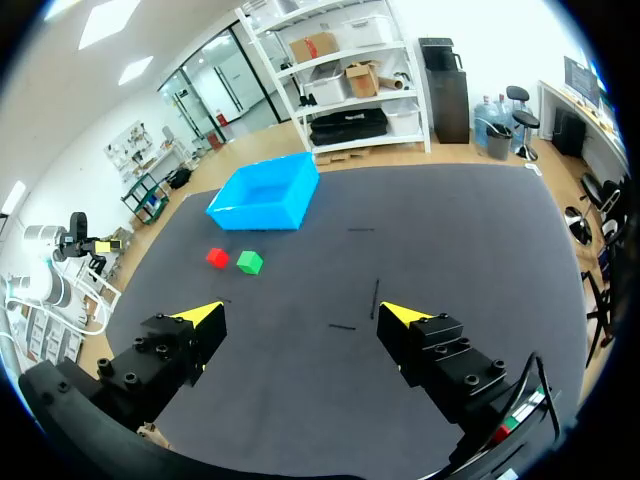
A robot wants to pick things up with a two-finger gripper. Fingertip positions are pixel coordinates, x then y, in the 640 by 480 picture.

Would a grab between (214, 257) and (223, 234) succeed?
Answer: No

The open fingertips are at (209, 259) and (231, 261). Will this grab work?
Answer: Yes

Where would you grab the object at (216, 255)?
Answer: [[211, 269], [228, 249]]

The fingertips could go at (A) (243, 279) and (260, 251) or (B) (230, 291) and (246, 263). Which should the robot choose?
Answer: A

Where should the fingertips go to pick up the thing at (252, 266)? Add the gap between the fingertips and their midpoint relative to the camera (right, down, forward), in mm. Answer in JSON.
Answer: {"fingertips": [[245, 278], [258, 252]], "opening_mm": 57, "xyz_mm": [-103, 59, 375]}

